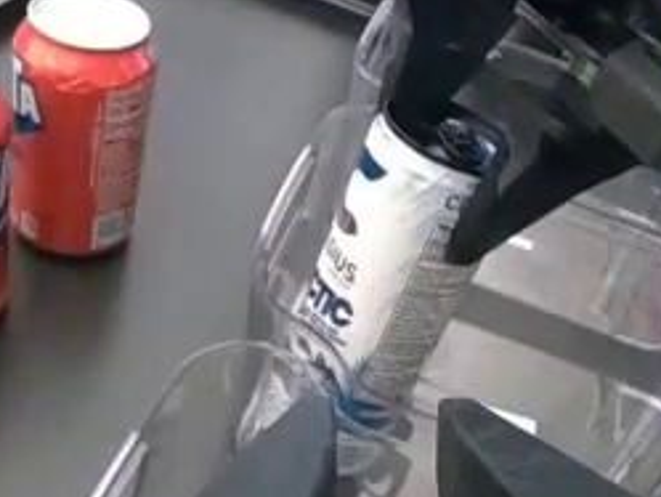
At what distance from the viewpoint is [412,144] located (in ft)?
0.954

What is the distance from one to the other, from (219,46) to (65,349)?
13.15 inches

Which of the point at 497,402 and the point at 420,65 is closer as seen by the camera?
the point at 420,65

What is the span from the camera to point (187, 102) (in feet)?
1.967

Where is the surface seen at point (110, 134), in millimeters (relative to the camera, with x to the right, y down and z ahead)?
(-104, -53, 405)

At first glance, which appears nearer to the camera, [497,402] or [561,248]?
[497,402]

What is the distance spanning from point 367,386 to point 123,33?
0.646ft

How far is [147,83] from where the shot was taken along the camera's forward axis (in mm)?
409

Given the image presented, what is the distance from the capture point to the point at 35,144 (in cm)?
40.5

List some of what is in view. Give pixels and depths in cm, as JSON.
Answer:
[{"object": "white-and-blue soda can", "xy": [388, 269], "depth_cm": 30.3}]

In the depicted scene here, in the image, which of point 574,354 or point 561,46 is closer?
point 561,46

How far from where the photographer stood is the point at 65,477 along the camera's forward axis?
355 mm

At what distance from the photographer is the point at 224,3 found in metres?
0.724

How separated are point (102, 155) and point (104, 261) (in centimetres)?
7.1

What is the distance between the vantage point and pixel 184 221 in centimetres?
50.1

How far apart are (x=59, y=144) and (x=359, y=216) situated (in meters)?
0.173

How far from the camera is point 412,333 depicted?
31.8 cm

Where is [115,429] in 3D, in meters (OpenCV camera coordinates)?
(-0.096, 0.081, 0.380)
